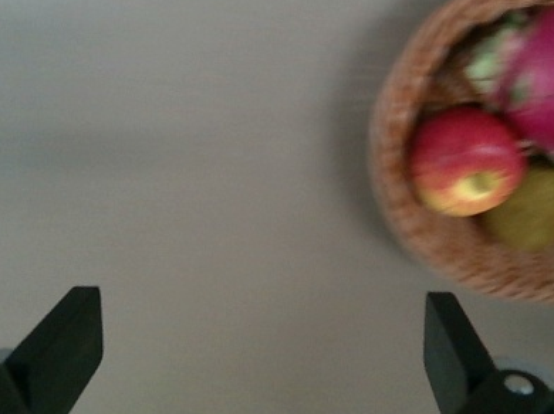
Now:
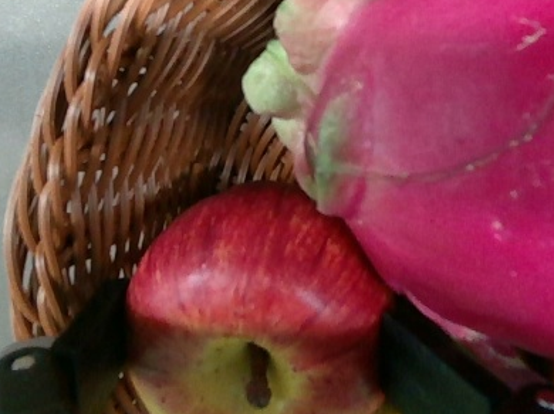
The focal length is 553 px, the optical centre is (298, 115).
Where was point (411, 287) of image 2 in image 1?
[544, 127]
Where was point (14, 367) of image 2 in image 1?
on the gripper
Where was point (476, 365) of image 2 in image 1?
on the gripper
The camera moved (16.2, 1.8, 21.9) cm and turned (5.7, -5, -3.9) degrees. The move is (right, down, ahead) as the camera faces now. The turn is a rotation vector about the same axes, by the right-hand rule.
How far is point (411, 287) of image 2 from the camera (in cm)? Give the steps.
In image 1: (544, 127)
Lens distortion: small
Corrected for the turn = (544, 127) rotated by (-5.7, 5, 3.9) degrees = (603, 203)
Disparity in x = 603 - 411 = 192 px
Pixels from centre = 603 - 298 = 305 px
Depth = (focal length · move right - pixels from centre · move ahead) / disparity = (553 · 16.2 - 305 · 21.9) / 192 = (8958.6 - 6679.5) / 192 = 2279.1 / 192 = 11.9 cm
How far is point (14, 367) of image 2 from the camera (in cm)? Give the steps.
In image 1: it moves with the camera, so can't triangulate
Depth ≈ 10.8 cm
